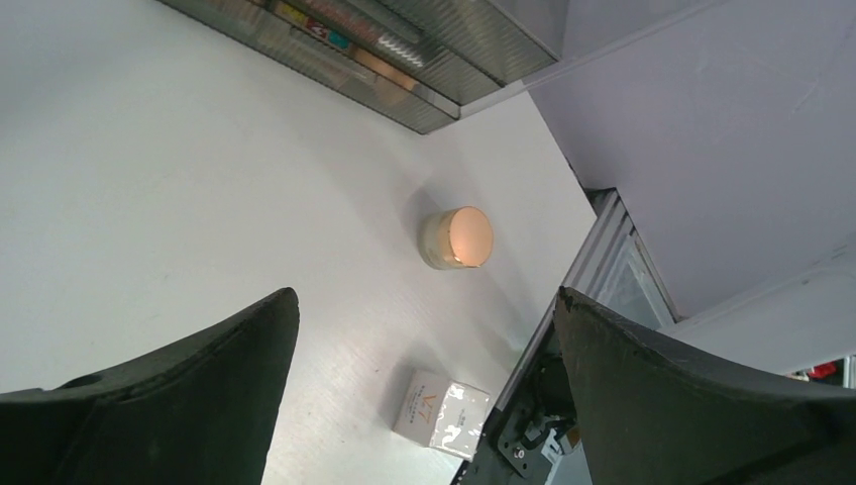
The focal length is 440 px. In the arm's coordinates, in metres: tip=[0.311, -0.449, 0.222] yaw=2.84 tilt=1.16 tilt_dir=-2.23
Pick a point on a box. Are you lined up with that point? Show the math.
Box: pixel (444, 412)
Where the gripper would land if lowered vertically: (245, 304)
Gap right in the image ≈ 0.149 m
Gap up in the image ≈ -0.088 m
Image right, in the arm's axes = (cos(yaw), sin(yaw)) = (cos(2.84), sin(2.84)) = (-0.955, 0.297)
Image up, in the arm's axes = (-sin(yaw), cos(yaw)) = (-0.297, -0.955)
Move = gap right × image right + gap up × image up = 0.149 × (-0.955, 0.297) + (-0.088) × (-0.297, -0.955) = (-0.116, 0.128) m
New position = tip + move = (0.311, -0.449) + (-0.116, 0.128) = (0.195, -0.321) m
Length of the move = √((-0.116)² + 0.128²) = 0.173 m
Lined up (within 0.02 m)? 0.173 ≥ 0.02, so no
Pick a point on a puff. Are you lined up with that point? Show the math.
Puff: pixel (457, 237)
Where the gripper would land if lowered vertically: (245, 304)
Gap right in the image ≈ 0.164 m
Gap up in the image ≈ 0.058 m
Image right, in the arm's axes = (cos(yaw), sin(yaw)) = (cos(2.84), sin(2.84)) = (-0.955, 0.297)
Image up, in the arm's axes = (-sin(yaw), cos(yaw)) = (-0.297, -0.955)
Move = gap right × image right + gap up × image up = 0.164 × (-0.955, 0.297) + 0.058 × (-0.297, -0.955) = (-0.174, -0.007) m
New position = tip + move = (0.311, -0.449) + (-0.174, -0.007) = (0.137, -0.456) m
Length of the move = √((-0.174)² + (-0.007)²) = 0.174 m
Lined up (within 0.02 m)? 0.174 ≥ 0.02, so no
